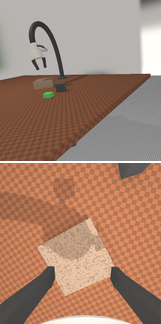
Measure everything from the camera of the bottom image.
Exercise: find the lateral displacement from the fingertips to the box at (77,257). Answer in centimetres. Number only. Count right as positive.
-1.0
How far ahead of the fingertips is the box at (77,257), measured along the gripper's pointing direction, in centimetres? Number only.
8.5
